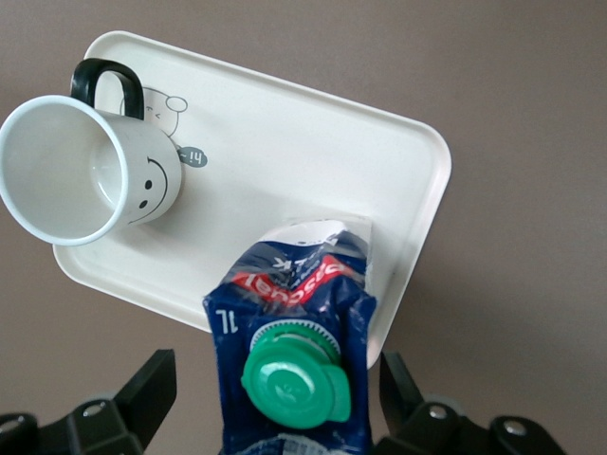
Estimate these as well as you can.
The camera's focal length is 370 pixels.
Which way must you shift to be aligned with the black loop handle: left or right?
left
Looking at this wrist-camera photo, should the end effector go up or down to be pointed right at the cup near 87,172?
up
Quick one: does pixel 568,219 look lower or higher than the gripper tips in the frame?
higher
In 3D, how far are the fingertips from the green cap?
5.4 cm
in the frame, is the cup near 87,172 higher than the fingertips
yes
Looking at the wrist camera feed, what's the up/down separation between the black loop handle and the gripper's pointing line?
up by 15.5 cm
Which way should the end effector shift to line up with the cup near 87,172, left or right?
left
